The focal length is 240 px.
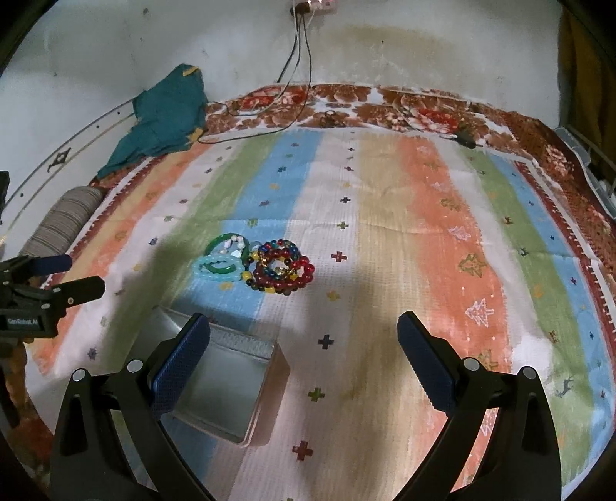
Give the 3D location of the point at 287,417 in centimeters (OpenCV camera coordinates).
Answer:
(-1.9, 15.4, 18.0)

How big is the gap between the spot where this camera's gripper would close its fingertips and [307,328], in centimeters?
12.5

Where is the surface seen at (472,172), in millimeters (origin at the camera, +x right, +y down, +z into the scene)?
(383, -183, 431)

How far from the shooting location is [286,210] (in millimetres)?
380

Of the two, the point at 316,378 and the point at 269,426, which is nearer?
the point at 269,426

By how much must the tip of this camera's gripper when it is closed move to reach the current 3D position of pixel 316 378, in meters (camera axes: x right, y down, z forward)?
(0.007, 0.086, 0.077)

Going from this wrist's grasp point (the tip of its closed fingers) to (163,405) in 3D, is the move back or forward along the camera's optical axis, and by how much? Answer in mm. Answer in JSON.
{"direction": "back", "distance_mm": 73}

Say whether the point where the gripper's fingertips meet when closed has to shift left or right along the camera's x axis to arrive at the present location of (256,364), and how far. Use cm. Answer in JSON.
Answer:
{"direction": "left", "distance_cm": 5.3}

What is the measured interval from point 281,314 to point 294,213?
0.174 metres

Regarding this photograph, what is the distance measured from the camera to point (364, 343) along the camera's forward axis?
0.226 meters

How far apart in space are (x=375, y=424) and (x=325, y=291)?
0.158 metres

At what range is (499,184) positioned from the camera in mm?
401

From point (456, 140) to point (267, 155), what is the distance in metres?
0.541

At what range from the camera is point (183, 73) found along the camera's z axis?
0.741 m

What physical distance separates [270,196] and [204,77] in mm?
896

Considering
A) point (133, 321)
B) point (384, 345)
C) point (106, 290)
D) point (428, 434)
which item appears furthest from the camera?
point (106, 290)

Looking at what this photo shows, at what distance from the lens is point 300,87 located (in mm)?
786

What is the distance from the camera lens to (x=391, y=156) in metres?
0.482

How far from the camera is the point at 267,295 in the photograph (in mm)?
281

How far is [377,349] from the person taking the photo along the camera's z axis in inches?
8.68

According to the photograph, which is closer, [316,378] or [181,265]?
[316,378]

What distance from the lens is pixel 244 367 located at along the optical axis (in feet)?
0.713

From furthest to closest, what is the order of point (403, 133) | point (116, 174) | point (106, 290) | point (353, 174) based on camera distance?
point (116, 174), point (403, 133), point (353, 174), point (106, 290)

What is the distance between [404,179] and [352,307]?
0.952ft

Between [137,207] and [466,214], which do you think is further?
[137,207]

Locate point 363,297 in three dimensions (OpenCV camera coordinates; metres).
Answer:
(0.064, 0.052, 0.263)

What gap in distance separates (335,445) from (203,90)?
4.115 ft
